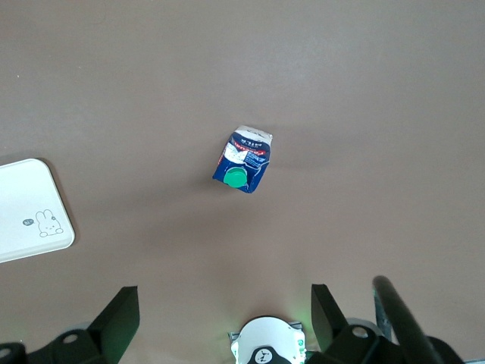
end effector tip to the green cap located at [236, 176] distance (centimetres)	29.4
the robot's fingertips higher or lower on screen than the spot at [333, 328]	higher
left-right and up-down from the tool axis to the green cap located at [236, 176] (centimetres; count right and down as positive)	[0.2, -3.7]
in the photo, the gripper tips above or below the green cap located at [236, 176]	below
